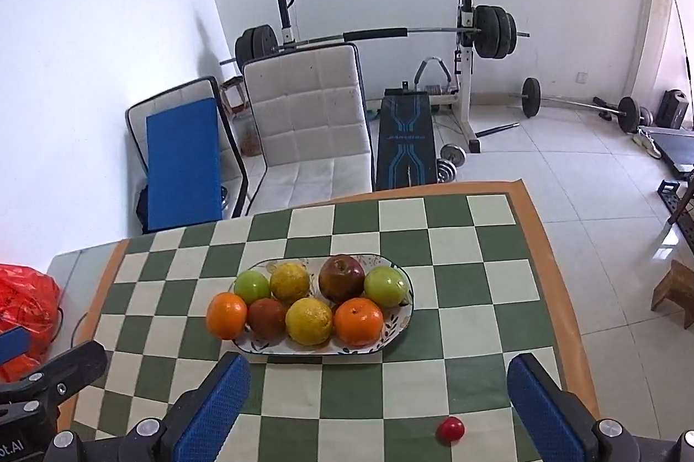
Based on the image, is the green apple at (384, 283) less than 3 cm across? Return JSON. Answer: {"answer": false}
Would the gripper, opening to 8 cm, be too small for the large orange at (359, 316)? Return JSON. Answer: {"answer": false}
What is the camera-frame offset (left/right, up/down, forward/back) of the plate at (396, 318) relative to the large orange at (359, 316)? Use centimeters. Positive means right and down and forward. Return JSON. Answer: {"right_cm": 4.6, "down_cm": 1.0, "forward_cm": 3.6}
